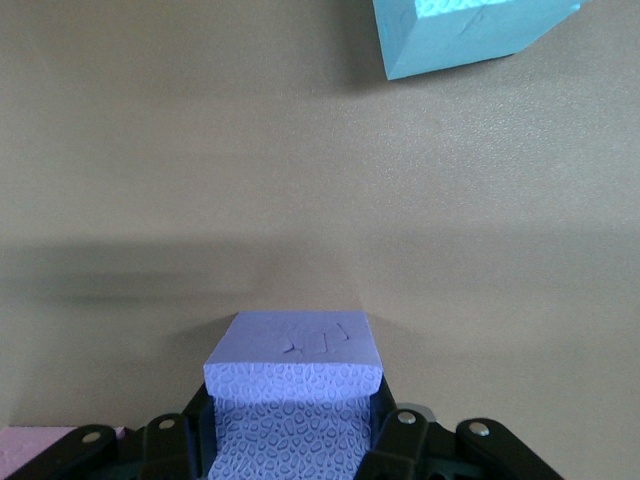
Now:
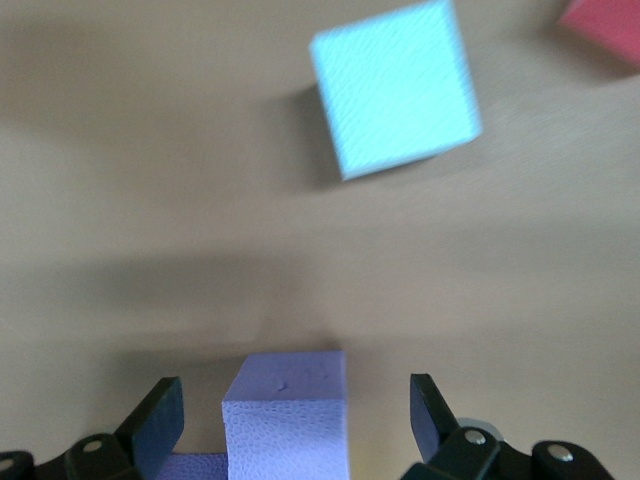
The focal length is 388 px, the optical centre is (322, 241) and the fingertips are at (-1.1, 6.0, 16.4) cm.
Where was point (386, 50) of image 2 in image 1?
out of view
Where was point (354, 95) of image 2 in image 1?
out of view
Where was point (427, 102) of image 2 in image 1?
out of view
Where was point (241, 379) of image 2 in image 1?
[231, 338]
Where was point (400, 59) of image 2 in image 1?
out of view
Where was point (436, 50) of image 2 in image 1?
out of view
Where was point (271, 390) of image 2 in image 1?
[274, 351]
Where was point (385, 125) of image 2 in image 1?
out of view
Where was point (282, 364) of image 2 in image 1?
[286, 323]
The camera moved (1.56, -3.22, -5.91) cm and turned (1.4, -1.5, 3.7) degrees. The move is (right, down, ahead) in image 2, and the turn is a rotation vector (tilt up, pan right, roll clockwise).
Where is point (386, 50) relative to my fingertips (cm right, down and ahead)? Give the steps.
Same point in image 1: out of view, so can't triangulate
Estimated depth ≈ 16.4 cm
Right of the camera = (x - centre x) × depth / focal length = (386 - 322) × 16.4 / 388 = 2.7 cm
Down from the camera = (y - centre y) × depth / focal length = (50 - 241) × 16.4 / 388 = -8.1 cm
Offset = (right, down, depth) - fingertips = (2.7, -8.1, 16.4) - (-1.1, 6.0, 16.4) = (3.8, -14.1, 0.0) cm
Is that point where the fingertips would close? no
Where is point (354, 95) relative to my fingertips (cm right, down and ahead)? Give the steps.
Same point in image 1: out of view, so can't triangulate
Estimated depth ≈ 16.7 cm
Right of the camera = (x - centre x) × depth / focal length = (354 - 322) × 16.7 / 388 = 1.4 cm
Down from the camera = (y - centre y) × depth / focal length = (95 - 241) × 16.7 / 388 = -6.3 cm
Offset = (right, down, depth) - fingertips = (1.4, -6.3, 16.7) - (-1.1, 6.0, 16.4) = (2.5, -12.3, 0.3) cm
Is that point where the fingertips would close? no
